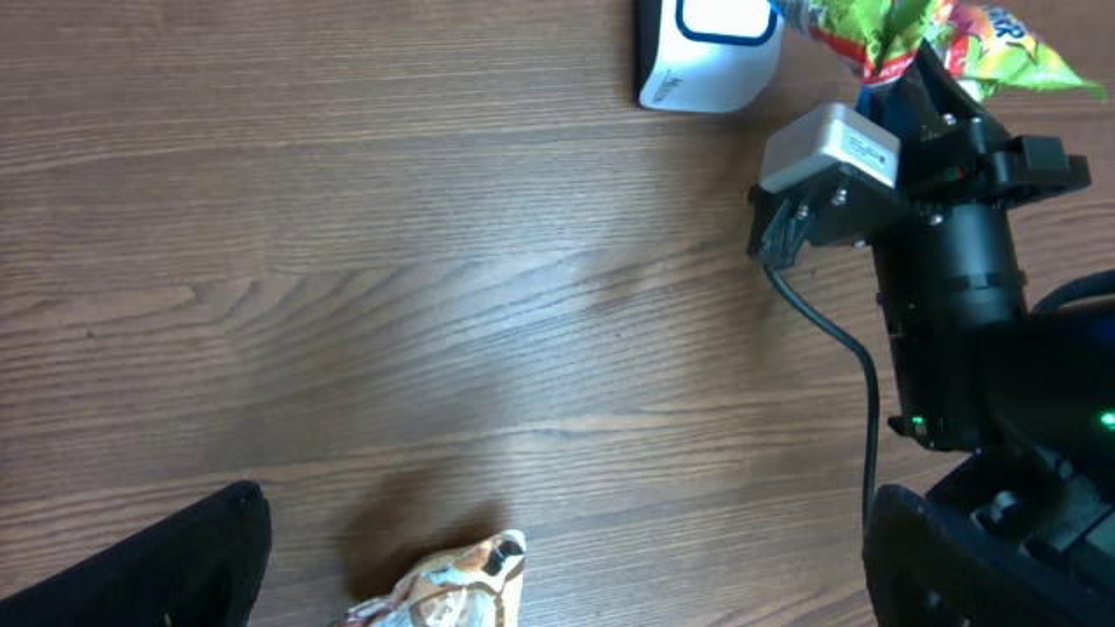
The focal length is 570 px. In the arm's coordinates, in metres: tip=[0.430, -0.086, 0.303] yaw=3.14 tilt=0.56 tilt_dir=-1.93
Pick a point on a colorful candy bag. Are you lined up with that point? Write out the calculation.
Colorful candy bag: at (997, 58)
Going straight down, the gripper lands at: (465, 390)
Offset right in the image ≈ 0.256 m
Offset up in the image ≈ 0.178 m
Image right, in the arm's axes = (cos(yaw), sin(yaw)) = (cos(3.14), sin(3.14)) = (-1.000, 0.002)
Image up, in the arm's axes = (-sin(yaw), cos(yaw)) = (-0.002, -1.000)
Move = offset right · image right + offset up · image up = 0.256 · (-1.000, 0.002) + 0.178 · (-0.002, -1.000) = (-0.256, -0.177) m
New position = tip + move = (0.430, -0.086) + (-0.256, -0.177) = (0.174, -0.263) m
Distance to move = √((-0.256)² + (-0.177)²) = 0.311 m
Lined up (within 0.02 m)? 0.311 ≥ 0.02, so no
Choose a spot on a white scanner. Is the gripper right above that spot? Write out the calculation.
White scanner: at (706, 40)
Going straight down, the gripper lands at: (465, 390)
Offset right in the image ≈ 0.151 m
Offset up in the image ≈ 0.235 m
Image right, in the arm's axes = (cos(yaw), sin(yaw)) = (cos(3.14), sin(3.14)) = (-1.000, 0.002)
Image up, in the arm's axes = (-sin(yaw), cos(yaw)) = (-0.002, -1.000)
Move = offset right · image right + offset up · image up = 0.151 · (-1.000, 0.002) + 0.235 · (-0.002, -1.000) = (-0.151, -0.235) m
New position = tip + move = (0.430, -0.086) + (-0.151, -0.235) = (0.279, -0.321) m
Distance to move = √((-0.151)² + (-0.235)²) = 0.279 m
Lined up (within 0.02 m)? 0.279 ≥ 0.02, so no
